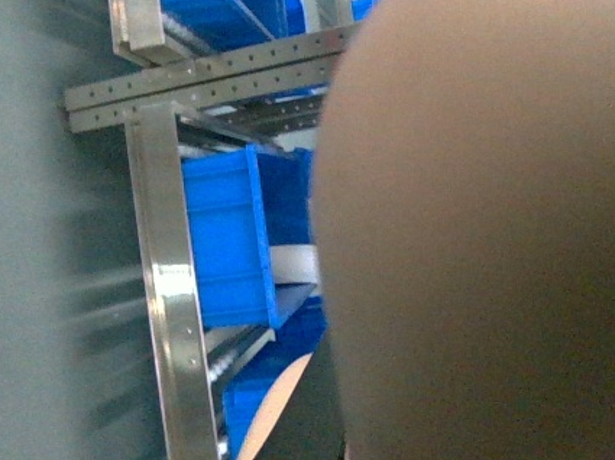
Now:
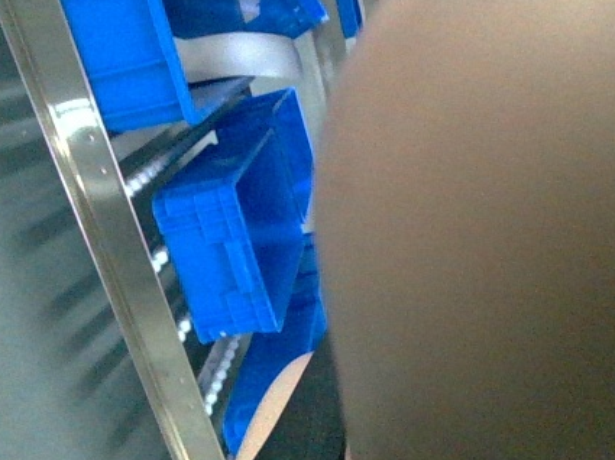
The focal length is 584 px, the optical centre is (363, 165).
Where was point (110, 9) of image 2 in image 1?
[225, 228]
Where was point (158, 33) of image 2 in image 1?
[260, 252]
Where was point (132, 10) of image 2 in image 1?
[242, 231]
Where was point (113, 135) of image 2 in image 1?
[204, 329]
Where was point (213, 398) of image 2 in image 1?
out of view
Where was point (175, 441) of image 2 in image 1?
out of view
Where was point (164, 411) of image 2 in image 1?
out of view
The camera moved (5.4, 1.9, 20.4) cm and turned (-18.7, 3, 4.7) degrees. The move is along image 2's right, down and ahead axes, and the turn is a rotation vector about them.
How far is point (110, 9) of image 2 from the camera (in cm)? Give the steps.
Match in image 1: (225, 228)
Lens distortion: small
Without the rotation = (225, 228) rotated by (18.7, -3, -4.7) degrees = (187, 48)
Parallax in x = 187 - 110 = 77 px
Pixels from centre = 187 - 363 = -176 px
Depth = (focal length * move right - pixels from centre * move ahead) / parallax = (584 * 5.4 - (-176) * 20.4) / 77 = (3153.6 - (-3590.4)) / 77 = 6744 / 77 = 87.6 cm
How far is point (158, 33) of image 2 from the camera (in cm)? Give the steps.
Match in image 1: (260, 252)
Lens distortion: small
Without the rotation = (260, 252) rotated by (18.7, -3, -4.7) degrees = (227, 69)
Parallax in x = 227 - 158 = 69 px
Pixels from centre = 227 - 363 = -136 px
Depth = (focal length * move right - pixels from centre * move ahead) / parallax = (584 * 5.4 - (-136) * 20.4) / 69 = (3153.6 - (-2774.4)) / 69 = 5928 / 69 = 85.9 cm
